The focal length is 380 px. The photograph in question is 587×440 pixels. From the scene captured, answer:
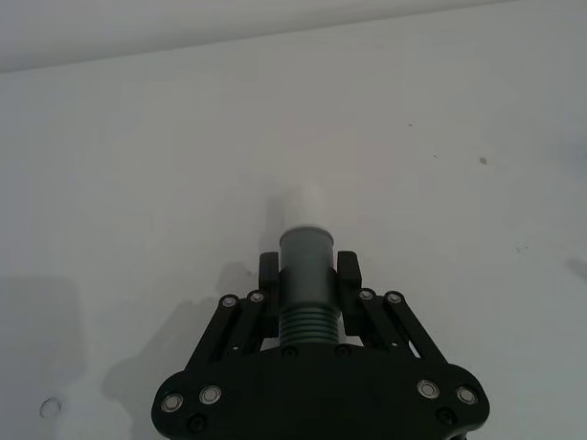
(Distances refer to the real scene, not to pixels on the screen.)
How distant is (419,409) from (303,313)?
5.8cm

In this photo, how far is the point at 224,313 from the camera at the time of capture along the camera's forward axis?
0.14m

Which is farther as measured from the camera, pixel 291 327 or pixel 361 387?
pixel 291 327

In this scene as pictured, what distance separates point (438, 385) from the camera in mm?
96

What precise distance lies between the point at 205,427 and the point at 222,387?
0.034 ft

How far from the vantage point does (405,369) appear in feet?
0.33

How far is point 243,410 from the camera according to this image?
9.3 cm

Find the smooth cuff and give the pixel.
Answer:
(306, 255)

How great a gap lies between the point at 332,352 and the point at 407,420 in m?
0.03

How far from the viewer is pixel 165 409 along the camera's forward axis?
93mm

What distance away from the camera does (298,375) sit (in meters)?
0.10

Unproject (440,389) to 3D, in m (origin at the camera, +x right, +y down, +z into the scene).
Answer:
(0.037, 0.043, 0.095)

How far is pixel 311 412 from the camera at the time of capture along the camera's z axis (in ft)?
0.30

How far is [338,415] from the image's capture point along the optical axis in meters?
0.09

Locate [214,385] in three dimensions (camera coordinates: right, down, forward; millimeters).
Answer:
(-21, 43, 99)

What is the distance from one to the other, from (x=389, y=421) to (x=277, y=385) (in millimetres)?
29
